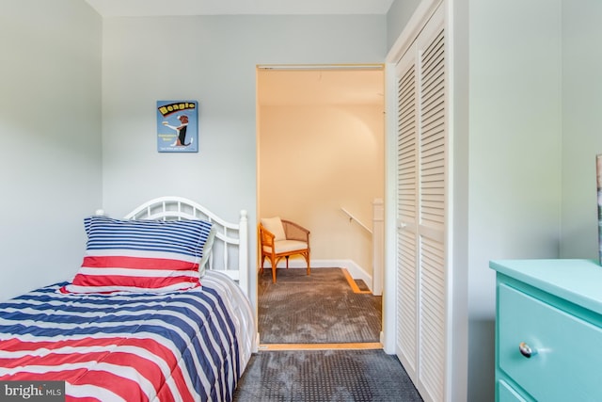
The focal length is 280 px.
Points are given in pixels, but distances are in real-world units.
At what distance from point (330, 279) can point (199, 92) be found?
2817 mm

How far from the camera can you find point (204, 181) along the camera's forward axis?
6.86 ft

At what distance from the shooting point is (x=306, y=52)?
2.07 m

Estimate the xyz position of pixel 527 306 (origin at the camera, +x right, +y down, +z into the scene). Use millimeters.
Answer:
(547, 255, 688)

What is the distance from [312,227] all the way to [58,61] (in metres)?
3.44

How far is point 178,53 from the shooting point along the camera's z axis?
2.08 m

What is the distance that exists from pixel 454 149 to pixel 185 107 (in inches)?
69.5

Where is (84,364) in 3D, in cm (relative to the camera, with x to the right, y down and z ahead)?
(-65, 49, 86)

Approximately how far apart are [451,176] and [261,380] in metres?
1.59

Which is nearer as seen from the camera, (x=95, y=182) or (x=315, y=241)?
(x=95, y=182)

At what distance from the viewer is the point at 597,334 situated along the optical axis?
0.53 metres

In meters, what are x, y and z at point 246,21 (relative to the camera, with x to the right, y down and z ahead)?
(-0.39, -1.31, 2.07)

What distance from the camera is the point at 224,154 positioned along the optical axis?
2088mm

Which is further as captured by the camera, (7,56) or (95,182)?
(95,182)

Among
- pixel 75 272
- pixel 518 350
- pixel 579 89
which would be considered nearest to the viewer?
pixel 518 350

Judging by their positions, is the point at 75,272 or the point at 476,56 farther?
the point at 75,272

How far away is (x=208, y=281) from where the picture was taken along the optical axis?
1.72 m

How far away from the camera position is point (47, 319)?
118 cm

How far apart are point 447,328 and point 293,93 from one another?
3.41 meters

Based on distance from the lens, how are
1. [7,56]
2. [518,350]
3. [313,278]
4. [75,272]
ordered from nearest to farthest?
1. [518,350]
2. [7,56]
3. [75,272]
4. [313,278]

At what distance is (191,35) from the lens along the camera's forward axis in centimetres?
207

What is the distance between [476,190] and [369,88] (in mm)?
2970

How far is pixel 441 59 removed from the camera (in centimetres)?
133
